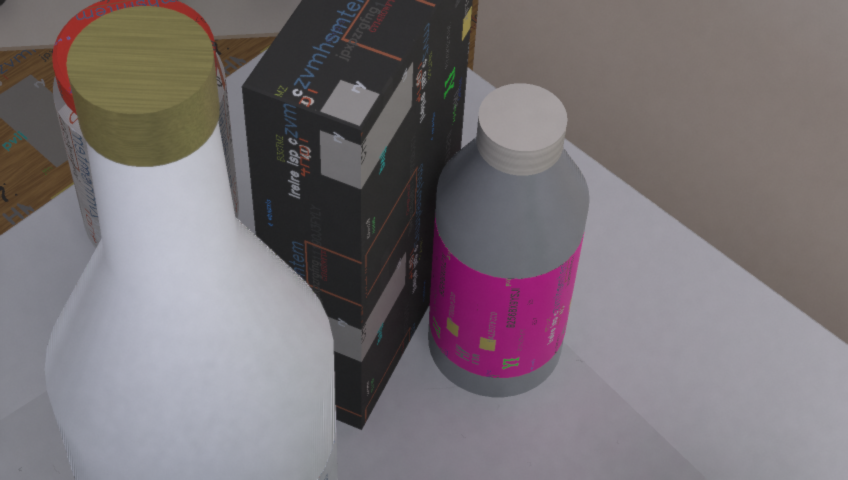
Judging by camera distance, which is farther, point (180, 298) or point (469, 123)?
point (469, 123)

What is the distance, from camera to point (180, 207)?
343mm

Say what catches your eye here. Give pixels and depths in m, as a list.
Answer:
- box (358,167): 0.483 m

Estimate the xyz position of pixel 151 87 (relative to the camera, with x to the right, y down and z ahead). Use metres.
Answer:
(-0.055, -0.031, 0.319)

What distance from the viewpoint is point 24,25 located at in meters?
1.98

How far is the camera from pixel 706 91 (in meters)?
0.79

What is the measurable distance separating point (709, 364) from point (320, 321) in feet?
0.88

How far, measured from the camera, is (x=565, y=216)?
1.802 ft

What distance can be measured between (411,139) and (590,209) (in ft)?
0.58

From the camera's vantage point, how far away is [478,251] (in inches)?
21.72

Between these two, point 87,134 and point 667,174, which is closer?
point 87,134

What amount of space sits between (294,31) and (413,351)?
18.8cm

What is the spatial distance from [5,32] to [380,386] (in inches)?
58.13

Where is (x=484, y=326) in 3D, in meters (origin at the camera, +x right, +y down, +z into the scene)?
(0.023, 0.032, 0.587)

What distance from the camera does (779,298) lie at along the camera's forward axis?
0.66 metres

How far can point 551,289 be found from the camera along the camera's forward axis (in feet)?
1.88

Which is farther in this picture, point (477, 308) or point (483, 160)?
point (477, 308)

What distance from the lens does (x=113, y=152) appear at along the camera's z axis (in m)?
0.33
